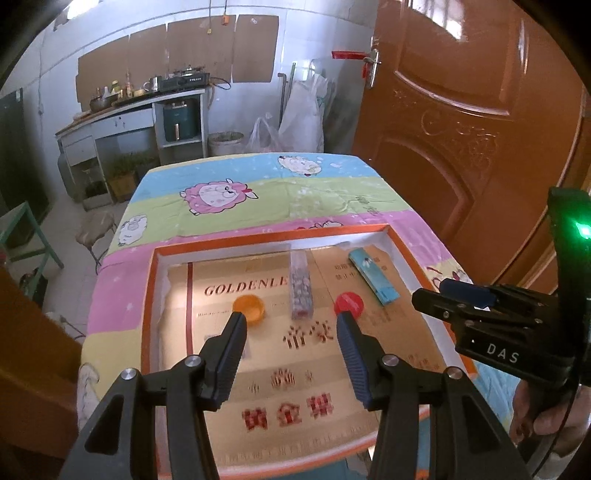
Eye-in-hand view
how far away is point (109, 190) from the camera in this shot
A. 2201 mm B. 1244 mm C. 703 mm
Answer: B
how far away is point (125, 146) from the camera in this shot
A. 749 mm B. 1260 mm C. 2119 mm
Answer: B
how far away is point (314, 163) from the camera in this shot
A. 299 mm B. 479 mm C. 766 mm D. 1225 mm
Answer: B
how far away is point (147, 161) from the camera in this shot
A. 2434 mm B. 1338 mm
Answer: B
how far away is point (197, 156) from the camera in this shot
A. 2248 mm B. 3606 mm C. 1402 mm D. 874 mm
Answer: C
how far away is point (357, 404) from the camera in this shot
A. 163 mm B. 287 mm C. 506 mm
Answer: A
